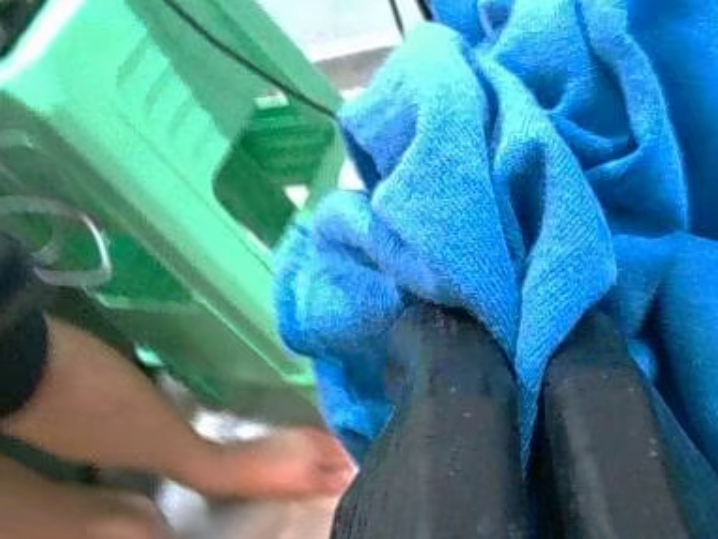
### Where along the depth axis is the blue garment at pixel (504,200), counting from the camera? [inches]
3.5 in.

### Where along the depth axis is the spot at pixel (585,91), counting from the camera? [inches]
4.0 in.

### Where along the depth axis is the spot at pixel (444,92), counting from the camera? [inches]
3.8 in.

